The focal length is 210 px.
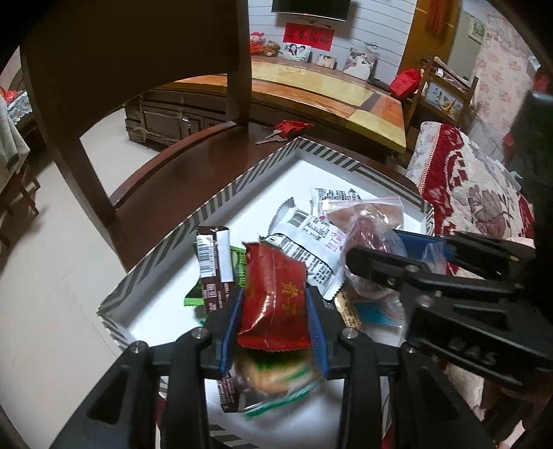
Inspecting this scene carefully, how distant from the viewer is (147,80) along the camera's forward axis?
17.6 centimetres

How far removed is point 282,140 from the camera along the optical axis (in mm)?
345

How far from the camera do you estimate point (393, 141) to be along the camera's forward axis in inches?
16.20

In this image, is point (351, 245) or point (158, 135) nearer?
point (351, 245)

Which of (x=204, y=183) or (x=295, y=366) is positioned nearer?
(x=295, y=366)

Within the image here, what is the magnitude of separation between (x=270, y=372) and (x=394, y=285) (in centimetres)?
8.1

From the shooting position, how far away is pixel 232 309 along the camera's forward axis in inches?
3.72

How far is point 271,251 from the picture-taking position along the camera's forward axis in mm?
121

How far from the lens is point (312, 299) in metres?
0.103

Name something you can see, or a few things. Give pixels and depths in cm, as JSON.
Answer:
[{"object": "dark wooden chair", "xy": [179, 179], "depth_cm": 26.4}]

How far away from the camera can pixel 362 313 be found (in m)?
0.158

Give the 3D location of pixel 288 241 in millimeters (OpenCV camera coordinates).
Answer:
(11, 2, 161)

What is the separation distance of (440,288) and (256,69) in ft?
3.471

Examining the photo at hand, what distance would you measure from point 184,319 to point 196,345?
10.0cm

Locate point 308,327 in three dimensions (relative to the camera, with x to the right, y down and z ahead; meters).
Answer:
(0.018, 0.046, 0.102)

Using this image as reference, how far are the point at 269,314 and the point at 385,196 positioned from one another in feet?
0.827

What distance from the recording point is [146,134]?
3.064 feet

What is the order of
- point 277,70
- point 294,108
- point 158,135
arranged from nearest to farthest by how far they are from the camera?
point 294,108 → point 277,70 → point 158,135
